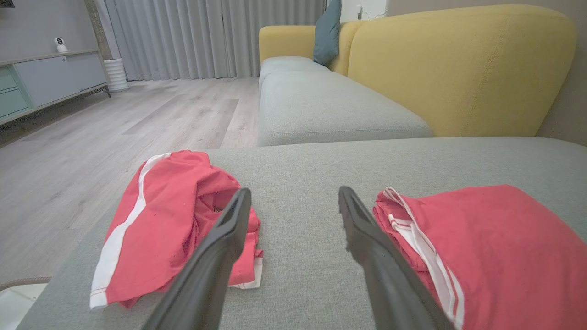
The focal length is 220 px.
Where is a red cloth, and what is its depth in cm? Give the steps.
Location: (180, 191)
Edges: (97, 307), (206, 154)
Apparent size = sqrt((206 - 97)**2 + (307 - 154)**2) = 188 px
Real size ~ 22.1 cm
Depth = focal length * real size / apparent size = 220 * 22.1 / 188 = 25.9 cm
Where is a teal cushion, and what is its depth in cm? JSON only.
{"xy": [329, 21], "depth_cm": 171.9}
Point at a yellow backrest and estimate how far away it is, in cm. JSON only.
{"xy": [469, 64], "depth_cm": 61.7}
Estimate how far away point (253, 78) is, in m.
3.427
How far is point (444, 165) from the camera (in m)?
0.390
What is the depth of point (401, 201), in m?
0.264
